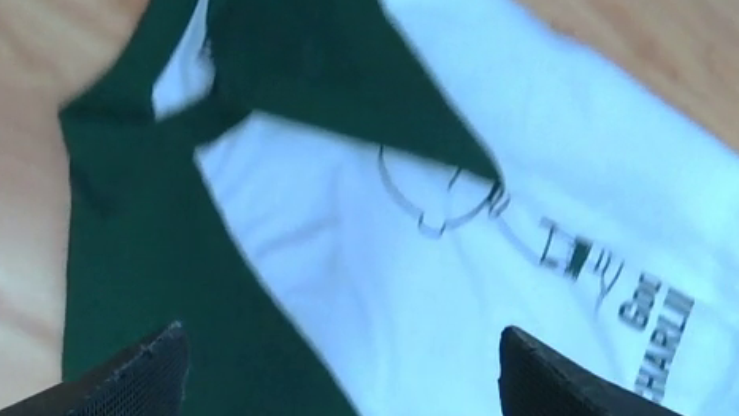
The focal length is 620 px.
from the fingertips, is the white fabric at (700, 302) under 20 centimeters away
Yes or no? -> no
